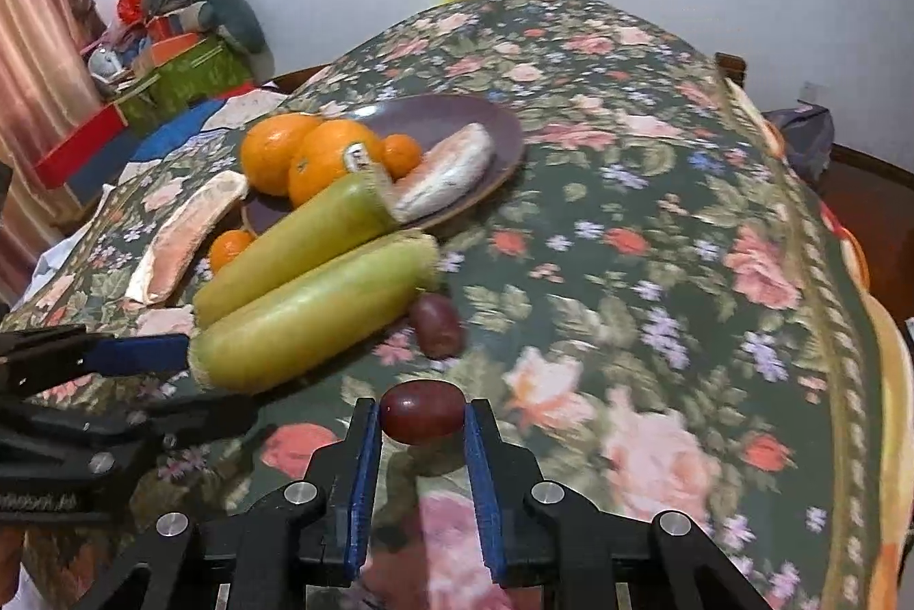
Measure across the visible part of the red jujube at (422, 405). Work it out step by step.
Real size ≈ 1.9 cm
Opposite edges: (422, 379), (422, 444)
Apparent size = 444 − 379 = 65 px
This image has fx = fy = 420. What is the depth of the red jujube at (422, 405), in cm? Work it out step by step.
Distance from the camera = focal length × real size / apparent size = 420 × 1.9 / 65 = 12.3 cm
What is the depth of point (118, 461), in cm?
8.8
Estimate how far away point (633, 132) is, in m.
0.280
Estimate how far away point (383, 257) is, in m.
0.173
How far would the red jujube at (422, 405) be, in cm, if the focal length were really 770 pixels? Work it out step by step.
Distance from the camera = focal length × real size / apparent size = 770 × 1.9 / 65 = 22.5 cm
